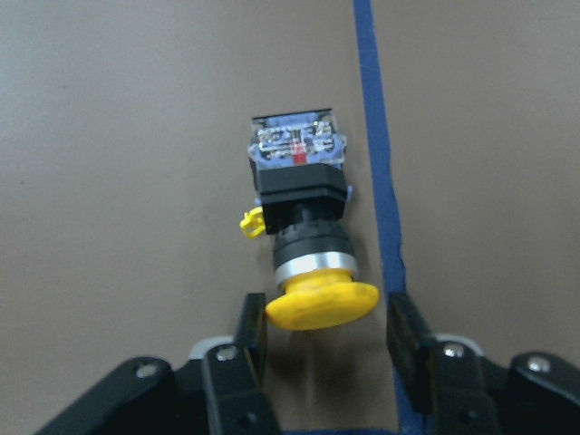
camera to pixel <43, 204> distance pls ~180 mm.
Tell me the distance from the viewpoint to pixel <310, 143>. ~157 mm.
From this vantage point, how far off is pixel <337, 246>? ~140 mm.
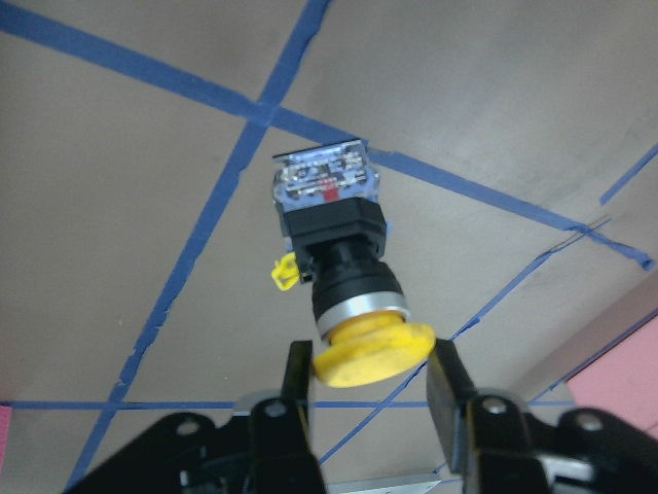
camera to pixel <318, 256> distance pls ~153 mm.
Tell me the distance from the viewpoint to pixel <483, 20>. ~203 mm.
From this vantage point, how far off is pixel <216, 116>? ~198 mm.
